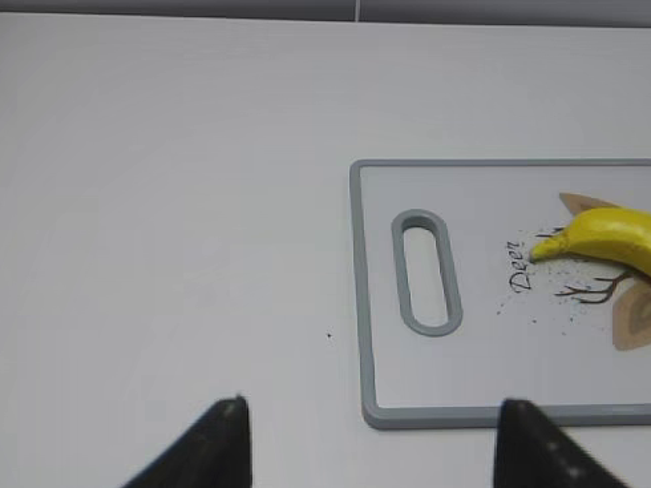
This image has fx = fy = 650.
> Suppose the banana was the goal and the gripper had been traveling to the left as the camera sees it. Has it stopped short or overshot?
overshot
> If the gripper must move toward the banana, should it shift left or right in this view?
right
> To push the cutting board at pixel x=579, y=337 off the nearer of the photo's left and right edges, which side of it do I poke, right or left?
left
